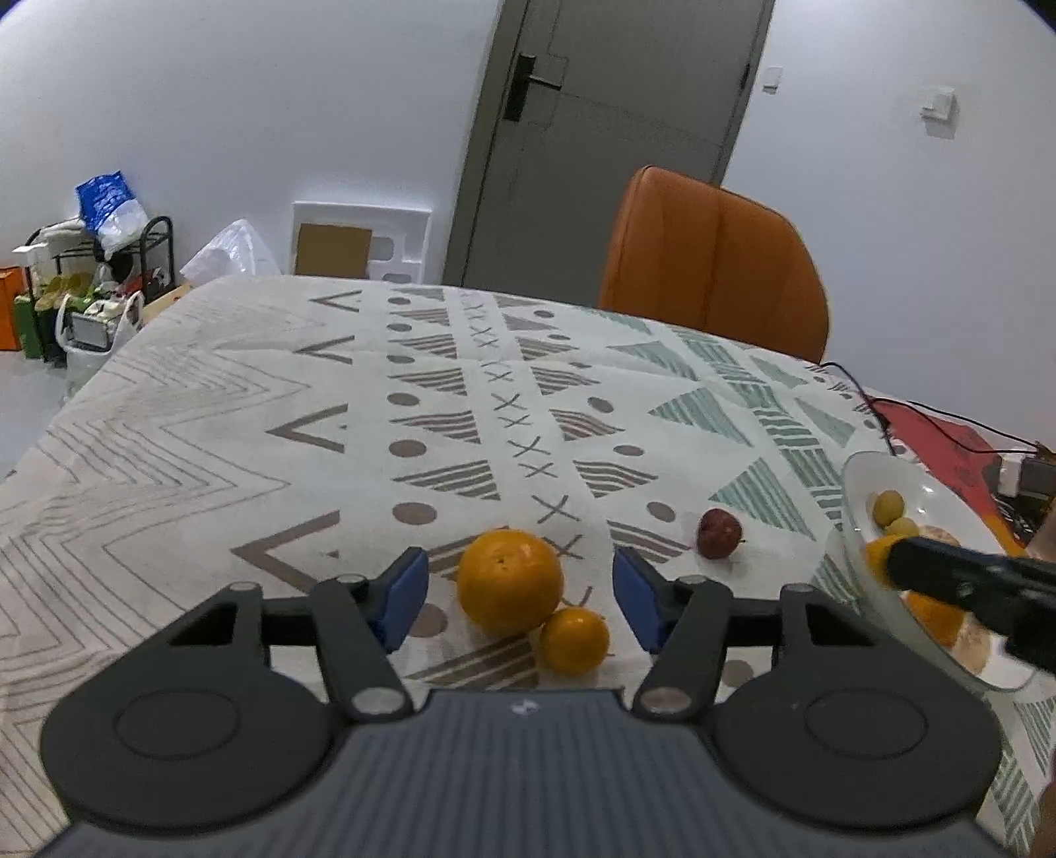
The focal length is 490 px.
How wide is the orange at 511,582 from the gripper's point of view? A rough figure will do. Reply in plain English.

About 4 centimeters, judging by the image.

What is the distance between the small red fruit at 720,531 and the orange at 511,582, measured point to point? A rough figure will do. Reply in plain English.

12 centimeters

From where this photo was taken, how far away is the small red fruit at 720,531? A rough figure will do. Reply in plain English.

23 centimeters.

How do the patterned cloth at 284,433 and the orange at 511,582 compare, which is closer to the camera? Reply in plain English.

That would be the orange.

